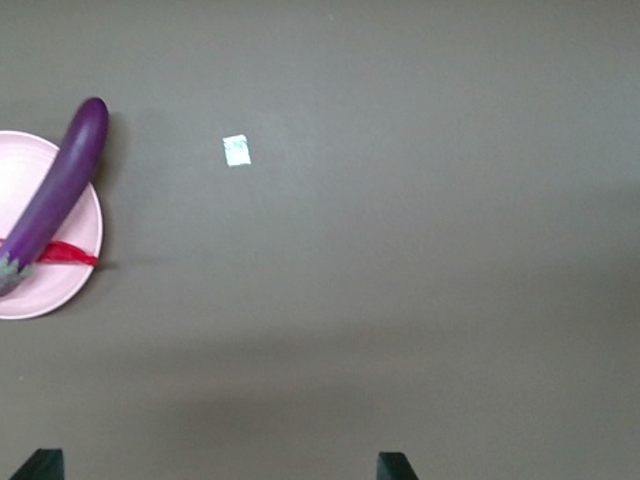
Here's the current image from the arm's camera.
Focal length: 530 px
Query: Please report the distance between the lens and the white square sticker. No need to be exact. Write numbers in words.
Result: Fifty-seven centimetres
